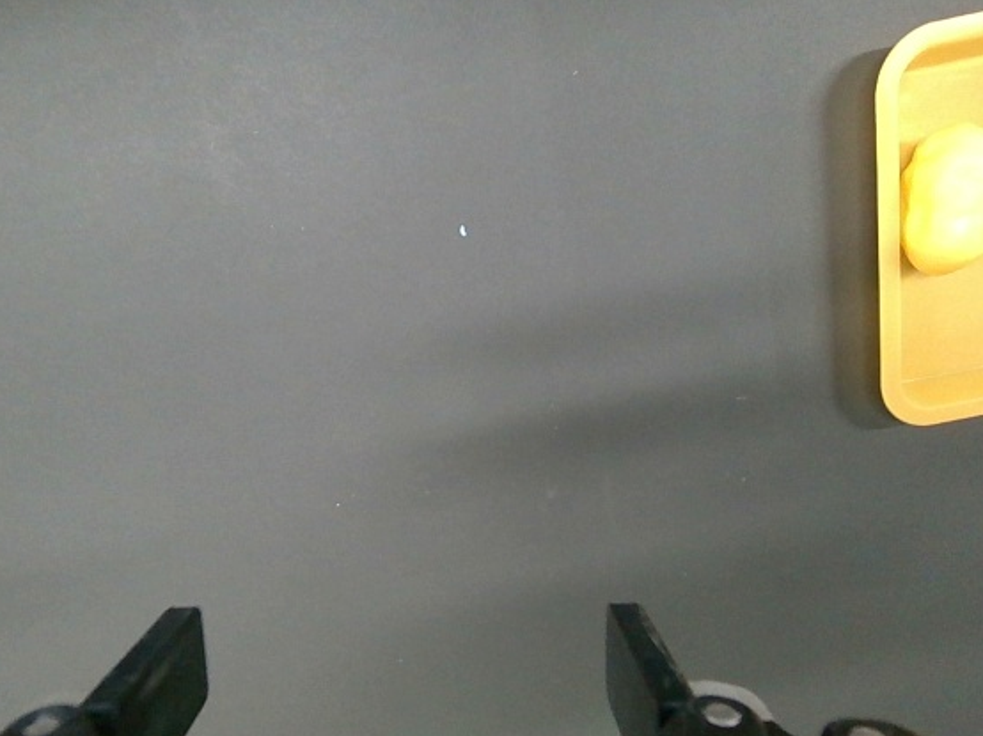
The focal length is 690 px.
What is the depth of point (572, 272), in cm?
47.7
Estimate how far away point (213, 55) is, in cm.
43.0
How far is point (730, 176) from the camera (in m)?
0.463
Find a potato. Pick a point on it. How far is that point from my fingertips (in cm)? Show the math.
Where the fingertips would meet: pixel (407, 650), depth ≈ 16.4 cm
Potato: pixel (955, 197), depth ≈ 42.5 cm
Ahead = object depth - fingertip depth = 42.5 - 16.4 = 26.1 cm
Right of the fingertips ≈ 32.5 cm
Down from the fingertips ≈ -18.3 cm
Total distance = √(ahead² + right² + down²) = √(26.1² + 32.5² + (-18.3)²) = 45.5 cm
